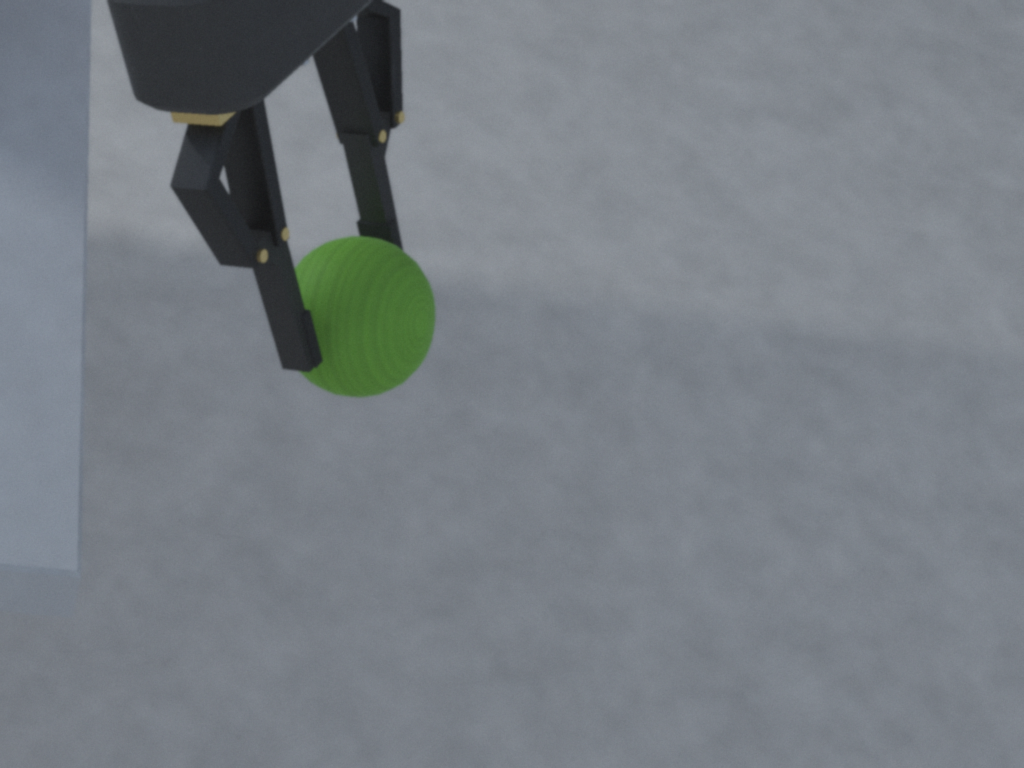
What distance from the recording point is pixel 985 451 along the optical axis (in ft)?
7.456

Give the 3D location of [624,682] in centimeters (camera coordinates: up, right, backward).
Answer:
(-24.9, 9.4, -191.2)

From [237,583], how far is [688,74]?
1.010 meters

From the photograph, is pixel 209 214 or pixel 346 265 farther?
pixel 346 265

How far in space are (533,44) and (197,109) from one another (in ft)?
6.121

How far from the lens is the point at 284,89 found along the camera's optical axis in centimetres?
238.8

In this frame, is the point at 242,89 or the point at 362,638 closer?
the point at 242,89

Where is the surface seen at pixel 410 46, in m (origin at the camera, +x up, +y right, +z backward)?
(0.370, -0.111, -2.511)

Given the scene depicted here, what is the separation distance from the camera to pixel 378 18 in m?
0.849

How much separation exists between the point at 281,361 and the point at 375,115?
97 millimetres

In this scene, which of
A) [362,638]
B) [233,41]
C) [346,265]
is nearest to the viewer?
[233,41]

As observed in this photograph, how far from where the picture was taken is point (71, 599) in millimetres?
971

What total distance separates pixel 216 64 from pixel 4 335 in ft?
1.168

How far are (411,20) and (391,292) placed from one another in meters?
1.760

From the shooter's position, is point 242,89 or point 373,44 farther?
point 373,44

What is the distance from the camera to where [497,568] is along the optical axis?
1967 mm

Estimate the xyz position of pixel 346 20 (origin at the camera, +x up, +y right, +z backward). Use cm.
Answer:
(12.4, -5.7, -78.4)

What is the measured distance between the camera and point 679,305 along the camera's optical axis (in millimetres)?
2307

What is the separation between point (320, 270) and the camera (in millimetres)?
832

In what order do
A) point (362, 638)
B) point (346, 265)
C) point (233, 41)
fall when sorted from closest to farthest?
1. point (233, 41)
2. point (346, 265)
3. point (362, 638)

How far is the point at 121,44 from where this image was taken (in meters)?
0.747

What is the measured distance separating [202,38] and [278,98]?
5.452ft

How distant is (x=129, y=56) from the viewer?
74.6cm
